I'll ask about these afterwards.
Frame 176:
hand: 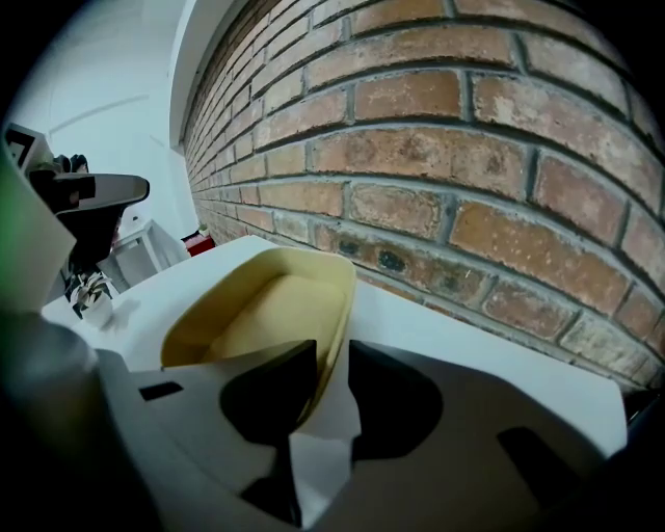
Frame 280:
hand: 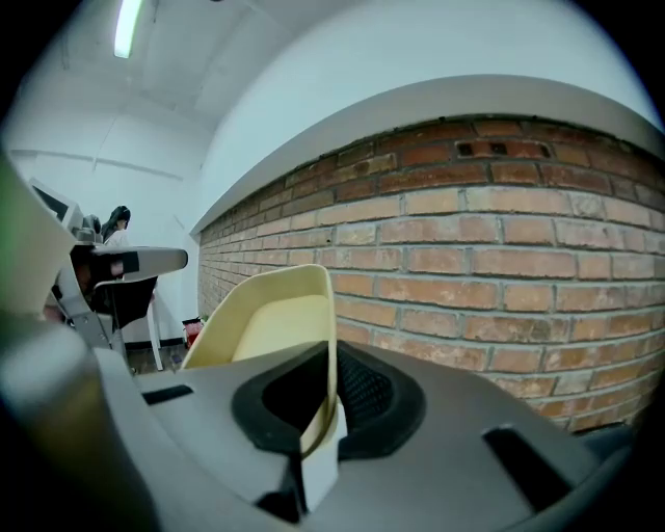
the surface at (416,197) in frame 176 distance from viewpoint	13.3 cm
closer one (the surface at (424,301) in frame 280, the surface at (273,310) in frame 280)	The surface at (273,310) in frame 280
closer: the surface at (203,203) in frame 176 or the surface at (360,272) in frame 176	The surface at (360,272) in frame 176
